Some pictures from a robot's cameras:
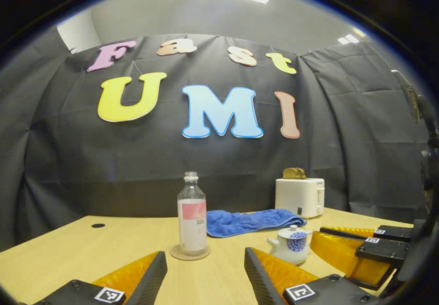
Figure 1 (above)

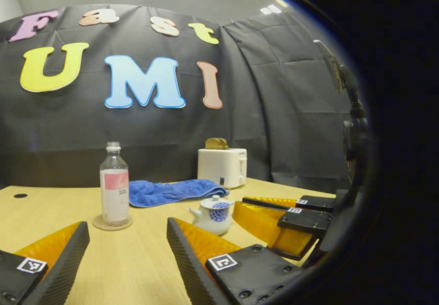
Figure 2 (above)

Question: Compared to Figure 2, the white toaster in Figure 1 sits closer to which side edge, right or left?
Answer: right

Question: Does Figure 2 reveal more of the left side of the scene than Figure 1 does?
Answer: no

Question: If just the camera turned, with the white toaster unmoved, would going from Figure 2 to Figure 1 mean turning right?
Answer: no

